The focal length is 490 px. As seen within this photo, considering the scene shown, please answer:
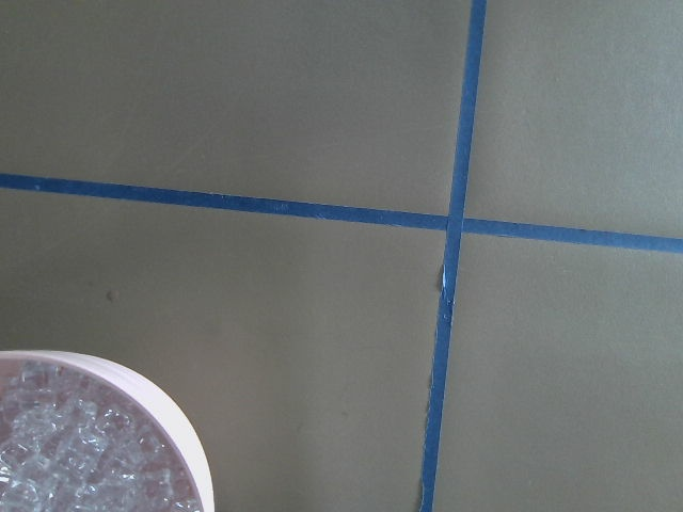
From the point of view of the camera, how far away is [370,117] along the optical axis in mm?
343

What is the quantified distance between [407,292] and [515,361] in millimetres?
91

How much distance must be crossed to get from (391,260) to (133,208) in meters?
0.183

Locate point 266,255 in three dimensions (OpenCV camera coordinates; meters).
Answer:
(-0.054, 0.001, 0.345)

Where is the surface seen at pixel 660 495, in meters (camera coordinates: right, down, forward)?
(0.229, 0.174, 0.353)

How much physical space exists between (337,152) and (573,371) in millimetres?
228

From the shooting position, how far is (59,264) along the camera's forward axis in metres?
0.344

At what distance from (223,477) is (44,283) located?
185 mm

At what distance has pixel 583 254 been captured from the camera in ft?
1.139

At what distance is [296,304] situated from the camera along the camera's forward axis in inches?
13.62

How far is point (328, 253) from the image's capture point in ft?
1.133

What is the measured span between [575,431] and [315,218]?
239 mm

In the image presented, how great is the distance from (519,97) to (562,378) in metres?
0.200

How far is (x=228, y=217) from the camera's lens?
1.129 ft

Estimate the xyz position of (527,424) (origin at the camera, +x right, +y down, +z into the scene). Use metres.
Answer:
(0.131, 0.121, 0.350)

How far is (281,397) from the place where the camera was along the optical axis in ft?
1.140

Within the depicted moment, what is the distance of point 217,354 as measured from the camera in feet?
1.136

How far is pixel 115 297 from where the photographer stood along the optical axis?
0.345 metres
